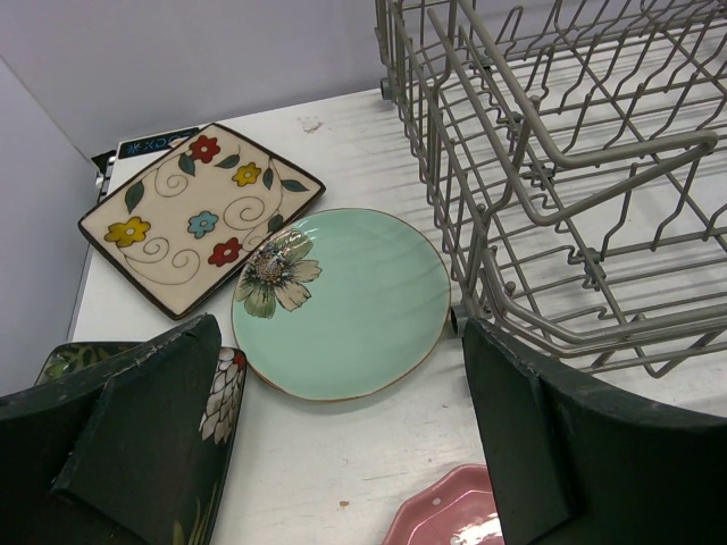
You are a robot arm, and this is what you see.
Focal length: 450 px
From the camera's view, the rack seen at column 566, row 136 is located, with respect to the hand, on the right.
Since the rack seen at column 566, row 136 won't move, the cream floral square plate seen at column 185, row 221 must go to the right in the image to meet it.
Vertical direction in the photo, the rack seen at column 566, row 136 to the cream floral square plate seen at column 185, row 221: down.
